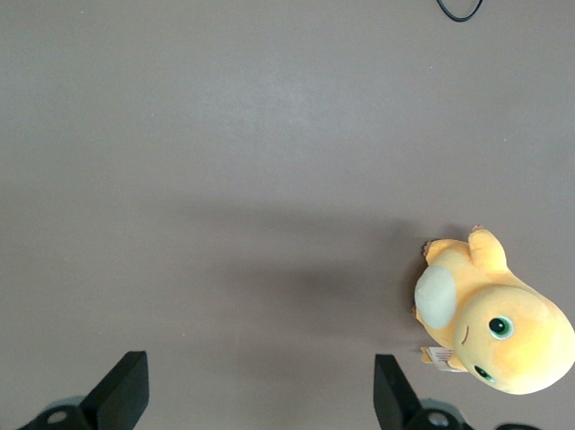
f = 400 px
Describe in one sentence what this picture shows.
A yellow plush toy with green eyes lies on its side on a plain grey surface, with two black gripper fingers at the bottom edge and a bit of dark cord at the top.

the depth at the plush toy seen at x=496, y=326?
around 46.1 cm

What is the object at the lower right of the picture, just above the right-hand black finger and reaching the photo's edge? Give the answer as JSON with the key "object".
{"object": "plush toy"}

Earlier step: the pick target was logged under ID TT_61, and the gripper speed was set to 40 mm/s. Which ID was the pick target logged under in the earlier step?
TT_61

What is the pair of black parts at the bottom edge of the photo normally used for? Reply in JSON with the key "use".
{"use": "gripping and picking up objects"}

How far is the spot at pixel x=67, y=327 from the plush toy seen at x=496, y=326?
around 60.4 cm

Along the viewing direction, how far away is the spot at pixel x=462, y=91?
around 54.1 cm

